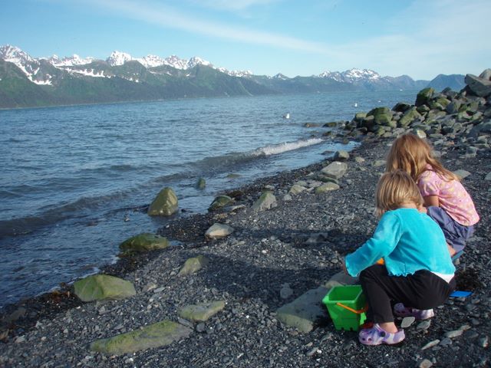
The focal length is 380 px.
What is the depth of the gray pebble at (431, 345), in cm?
423.8
